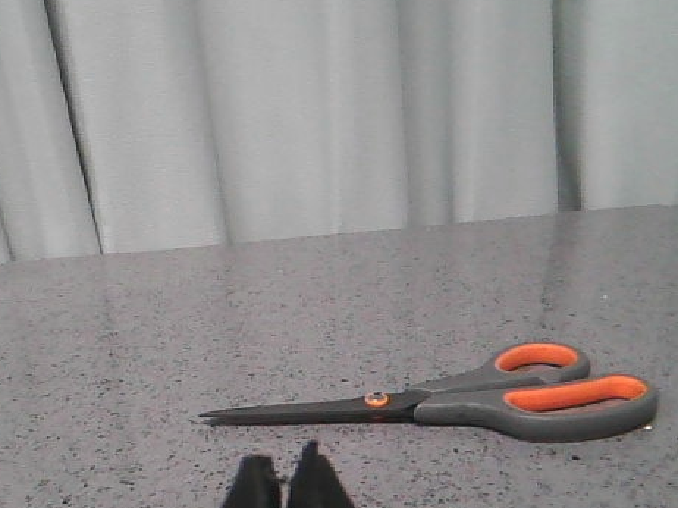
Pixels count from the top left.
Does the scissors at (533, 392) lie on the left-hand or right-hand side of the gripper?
right
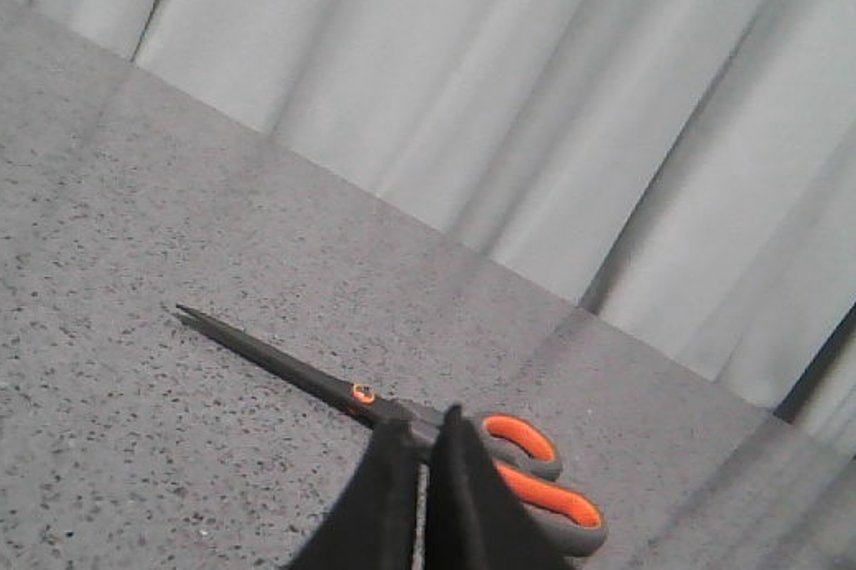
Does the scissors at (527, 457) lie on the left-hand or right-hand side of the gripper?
right
